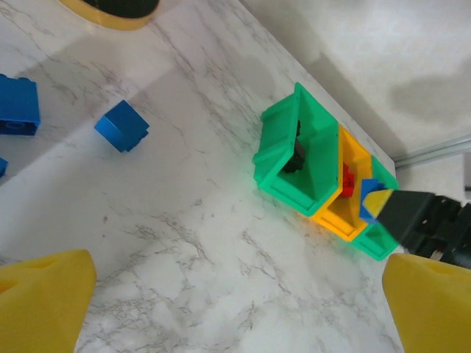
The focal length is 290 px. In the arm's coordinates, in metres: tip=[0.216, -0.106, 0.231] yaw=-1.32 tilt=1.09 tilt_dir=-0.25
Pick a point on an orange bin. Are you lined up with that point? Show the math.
Orange bin: pixel (339, 218)
Where the gripper would land if lowered vertically: (65, 276)
Offset right in the image ≈ 0.389 m
Offset up in the image ≈ 0.108 m
Image right, in the arm's axes = (cos(yaw), sin(yaw)) = (cos(-1.32), sin(-1.32)) = (0.248, -0.969)
Image up, in the arm's axes = (-sin(yaw), cos(yaw)) = (0.969, 0.248)
Move = offset right * image right + offset up * image up = 0.389 * (0.248, -0.969) + 0.108 * (0.969, 0.248) = (0.201, -0.350) m
Goal = tip + move = (0.216, -0.106) + (0.201, -0.350) = (0.417, -0.456) m
Length of the move = sqrt(0.201^2 + (-0.350)^2) = 0.404 m
Lined up (within 0.02 m)? 0.404 >= 0.02, so no
